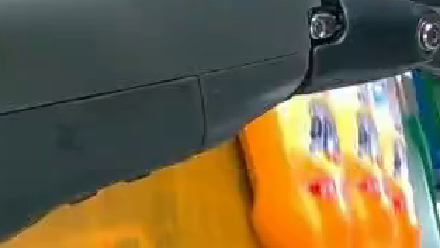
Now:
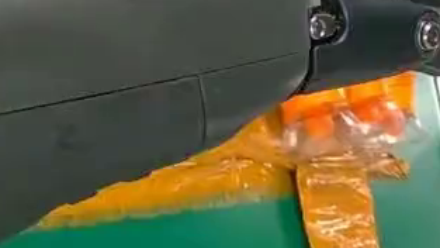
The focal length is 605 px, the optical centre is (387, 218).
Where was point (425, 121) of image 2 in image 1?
out of view
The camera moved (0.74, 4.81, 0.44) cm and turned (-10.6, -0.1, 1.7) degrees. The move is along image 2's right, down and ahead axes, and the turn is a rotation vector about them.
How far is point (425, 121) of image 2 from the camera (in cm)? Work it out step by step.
In image 1: out of view, so can't triangulate
Depth ≈ 85.9 cm
